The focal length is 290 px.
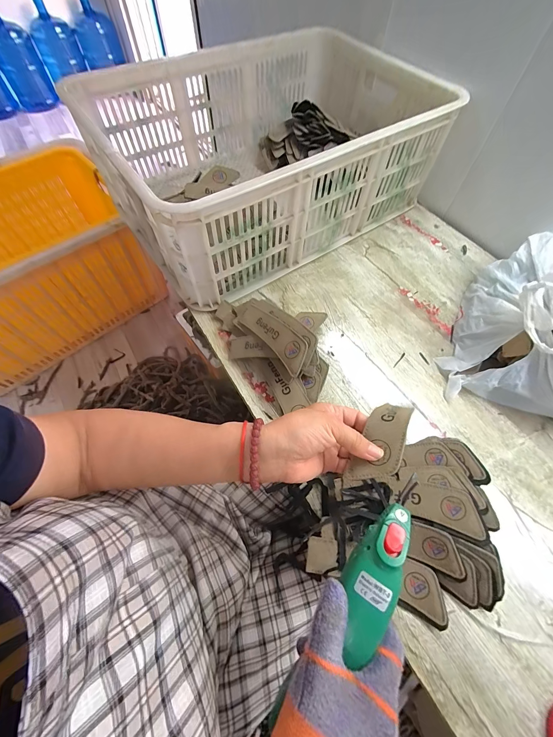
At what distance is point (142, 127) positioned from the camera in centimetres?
61.6

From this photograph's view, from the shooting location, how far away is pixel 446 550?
1.052 feet

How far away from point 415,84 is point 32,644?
0.904m

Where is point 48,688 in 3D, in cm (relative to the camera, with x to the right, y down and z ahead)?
(-9.2, 13.0, 11.7)

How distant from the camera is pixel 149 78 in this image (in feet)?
1.893

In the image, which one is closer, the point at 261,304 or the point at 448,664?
the point at 448,664

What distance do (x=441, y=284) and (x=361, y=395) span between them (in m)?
0.314

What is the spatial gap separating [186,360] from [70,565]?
0.976 meters

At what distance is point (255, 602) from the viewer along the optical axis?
35.0 centimetres

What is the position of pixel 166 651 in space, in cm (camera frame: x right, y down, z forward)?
(-7.4, 19.1, 19.4)

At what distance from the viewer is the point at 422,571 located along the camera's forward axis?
0.326 meters

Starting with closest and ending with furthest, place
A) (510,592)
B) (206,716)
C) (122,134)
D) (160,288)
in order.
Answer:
(206,716) < (510,592) < (122,134) < (160,288)

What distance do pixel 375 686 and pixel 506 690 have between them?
0.748 ft

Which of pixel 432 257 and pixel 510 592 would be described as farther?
pixel 432 257

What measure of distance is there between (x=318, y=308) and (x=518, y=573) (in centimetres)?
45.5

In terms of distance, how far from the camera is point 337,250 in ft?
2.004

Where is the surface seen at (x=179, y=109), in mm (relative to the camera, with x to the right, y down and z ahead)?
(-220, -591, 656)

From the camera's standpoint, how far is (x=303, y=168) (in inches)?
15.70

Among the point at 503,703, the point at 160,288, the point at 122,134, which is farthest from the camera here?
the point at 160,288

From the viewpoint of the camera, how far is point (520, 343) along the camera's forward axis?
431 mm

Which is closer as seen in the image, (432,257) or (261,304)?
(261,304)

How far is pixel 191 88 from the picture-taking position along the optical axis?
623 millimetres

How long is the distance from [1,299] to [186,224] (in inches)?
31.08
